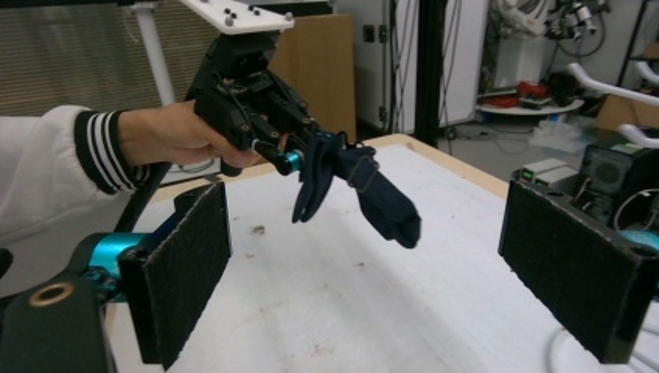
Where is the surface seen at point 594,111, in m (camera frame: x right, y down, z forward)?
(2.079, -0.592, 2.624)

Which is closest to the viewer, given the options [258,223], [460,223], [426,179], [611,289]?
[611,289]

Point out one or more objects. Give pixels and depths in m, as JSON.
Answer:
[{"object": "cloth", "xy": [366, 190], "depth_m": 0.210}]

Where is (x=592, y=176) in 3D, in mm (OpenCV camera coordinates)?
(1091, -42, 1384)

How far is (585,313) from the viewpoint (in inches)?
2.87

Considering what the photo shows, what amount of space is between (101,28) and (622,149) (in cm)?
303.5

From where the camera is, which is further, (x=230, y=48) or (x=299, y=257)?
(x=299, y=257)

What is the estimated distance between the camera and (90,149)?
31.0 cm

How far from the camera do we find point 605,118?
2161 millimetres

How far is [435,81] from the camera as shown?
1.43 metres

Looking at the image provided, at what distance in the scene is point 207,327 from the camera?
32.6cm

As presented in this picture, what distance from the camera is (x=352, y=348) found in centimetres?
29.4

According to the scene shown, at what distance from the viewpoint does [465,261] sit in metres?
0.38

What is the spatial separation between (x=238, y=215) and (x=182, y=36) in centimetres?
286.5

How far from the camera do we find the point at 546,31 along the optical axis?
2458 millimetres

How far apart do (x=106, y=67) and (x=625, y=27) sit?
12.854ft

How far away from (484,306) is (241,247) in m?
0.29

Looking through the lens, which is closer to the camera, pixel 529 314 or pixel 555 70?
pixel 529 314
